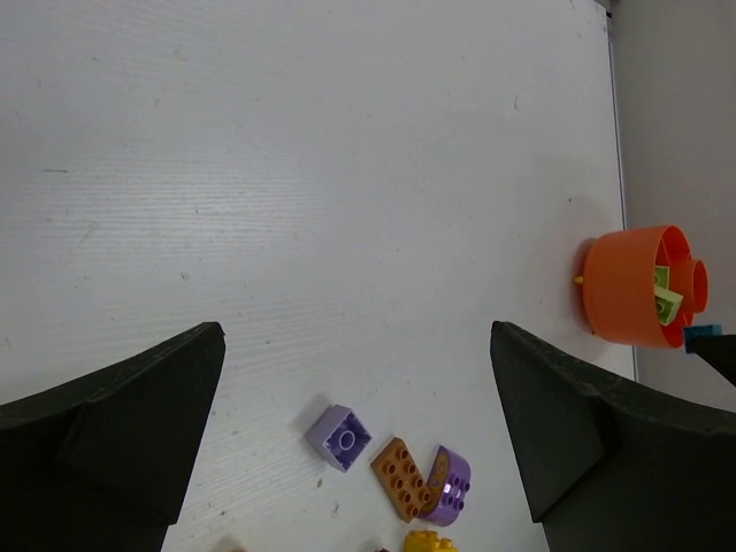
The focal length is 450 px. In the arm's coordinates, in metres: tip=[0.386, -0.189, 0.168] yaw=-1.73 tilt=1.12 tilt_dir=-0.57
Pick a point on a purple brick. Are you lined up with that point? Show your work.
Purple brick: at (338, 436)
Going straight down, the gripper lands at: (199, 327)
Offset right in the picture ≈ 0.089 m
Offset up in the picture ≈ -0.075 m
Picture right, in the arm's axes = (cos(yaw), sin(yaw)) = (cos(-1.73), sin(-1.73)) = (-0.159, -0.987)
Picture up, in the arm's axes = (-sin(yaw), cos(yaw)) = (0.987, -0.159)
Move = offset right · picture right + offset up · picture up = 0.089 · (-0.159, -0.987) + (-0.075) · (0.987, -0.159) = (-0.088, -0.076) m
Target = tip + move = (0.386, -0.189) + (-0.088, -0.076) = (0.298, -0.265) m
Distance to move = √((-0.088)² + (-0.076)²) = 0.116 m
Lined up (within 0.02 m)? 0.116 ≥ 0.02, so no
